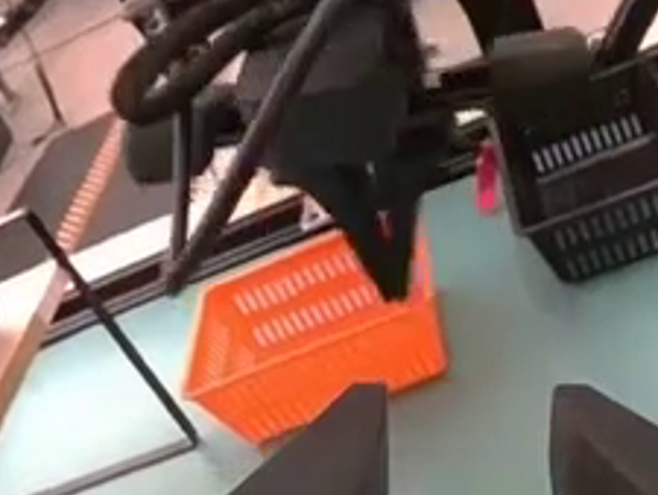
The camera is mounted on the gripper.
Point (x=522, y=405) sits 48.3 centimeters from the camera.
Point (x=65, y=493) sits 60.8 centimeters from the camera.
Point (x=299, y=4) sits 33.7 centimeters from the camera.
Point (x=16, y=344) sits 46.7 centimeters from the camera.
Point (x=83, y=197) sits 322.3 centimeters from the camera.
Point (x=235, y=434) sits 57.6 centimeters from the camera.
